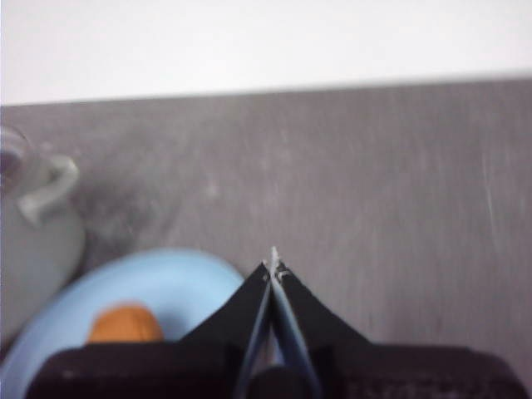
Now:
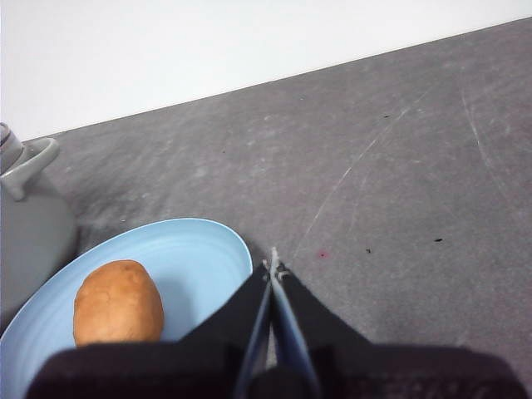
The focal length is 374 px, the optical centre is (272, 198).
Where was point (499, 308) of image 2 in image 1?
out of view
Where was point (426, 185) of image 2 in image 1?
[435, 259]
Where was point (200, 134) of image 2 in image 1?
[215, 139]
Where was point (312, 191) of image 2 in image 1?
[323, 239]
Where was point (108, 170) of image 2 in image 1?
[118, 163]
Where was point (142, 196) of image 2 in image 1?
[151, 204]
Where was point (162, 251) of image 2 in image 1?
[169, 280]
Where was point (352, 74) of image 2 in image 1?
[375, 101]
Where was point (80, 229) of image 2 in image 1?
[87, 233]
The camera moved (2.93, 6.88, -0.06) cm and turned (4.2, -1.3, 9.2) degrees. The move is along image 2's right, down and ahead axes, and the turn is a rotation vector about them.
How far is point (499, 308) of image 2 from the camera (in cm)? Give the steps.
Match in image 1: out of view, so can't triangulate
Depth ≈ 23.1 cm
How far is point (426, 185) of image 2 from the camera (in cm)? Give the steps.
Match in image 1: (435, 259)
Lens distortion: small
Corrected for the turn = (435, 259) rotated by (-4.2, 1.3, -9.2) degrees = (457, 260)
Parallax in y = 260 − 185 = 75 px
Pixels from centre = 260 − 198 = 62 px
Depth = (focal length × move down − pixels from centre × move ahead) / parallax = (374 × 6.88 − 62 × (-0.06)) / 75 = (2573.12 − (-3.72)) / 75 = 2576.84 / 75 = 34.4 cm
